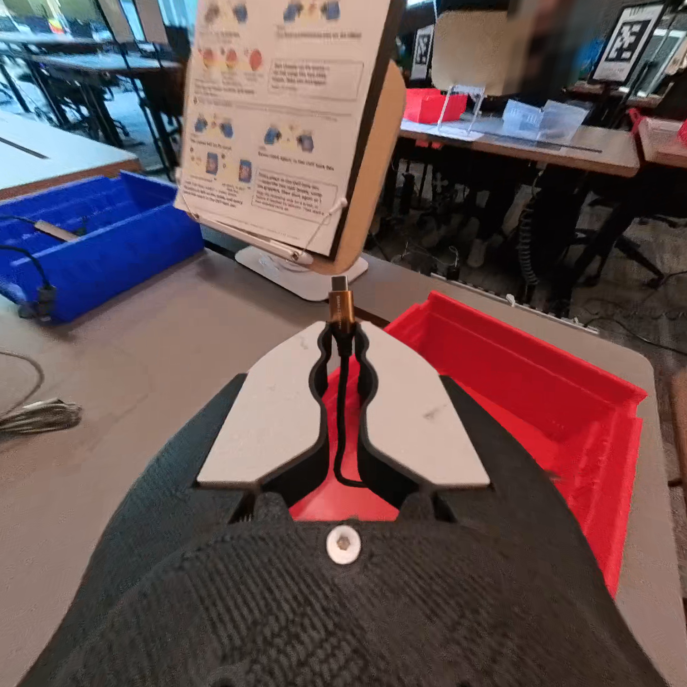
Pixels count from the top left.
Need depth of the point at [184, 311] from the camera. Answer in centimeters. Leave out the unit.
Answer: 45.3
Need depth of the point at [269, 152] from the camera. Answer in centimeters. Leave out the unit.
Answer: 37.9
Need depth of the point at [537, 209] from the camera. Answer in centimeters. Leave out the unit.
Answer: 135.8
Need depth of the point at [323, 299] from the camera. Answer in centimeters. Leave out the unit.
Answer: 48.2
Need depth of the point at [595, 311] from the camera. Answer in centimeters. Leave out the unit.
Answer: 158.1
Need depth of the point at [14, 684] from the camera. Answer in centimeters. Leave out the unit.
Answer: 19.3
